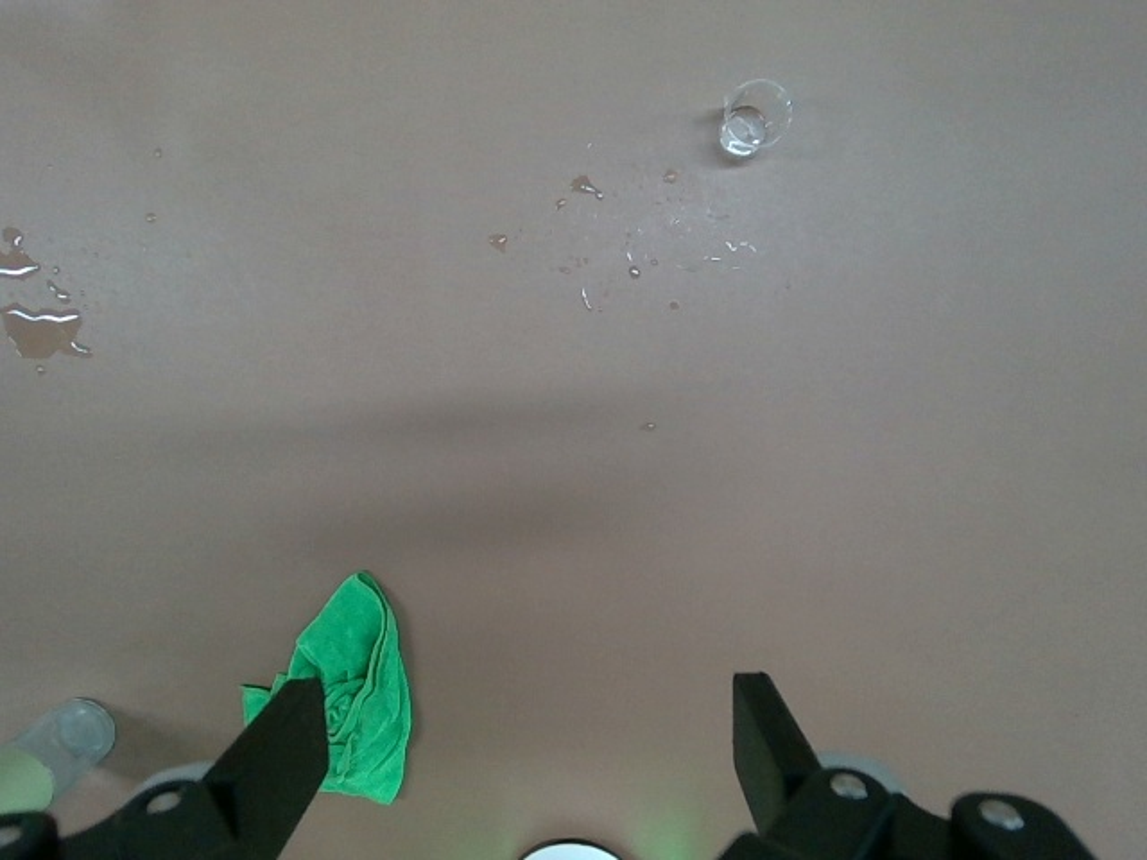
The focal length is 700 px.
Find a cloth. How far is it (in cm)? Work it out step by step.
Position in the image: (359, 692)
Edges: (297, 640), (407, 745)
Size in the image = sqrt((407 - 297)**2 + (745 - 640)**2) = 152 px
True size ~ 15.4 cm
Distance = focal length * true size / size in the image = 700 * 15.4 / 152 = 70.9 cm
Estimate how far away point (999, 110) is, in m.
0.564
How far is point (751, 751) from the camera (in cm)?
13.5
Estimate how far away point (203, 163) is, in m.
0.612
